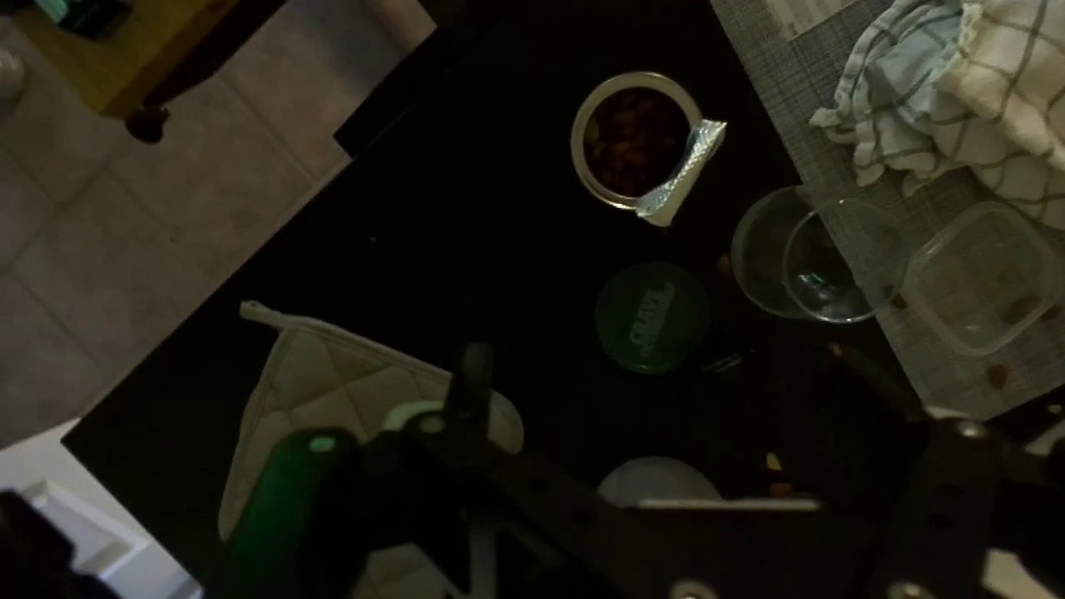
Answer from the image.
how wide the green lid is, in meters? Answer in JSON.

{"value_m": 0.083}

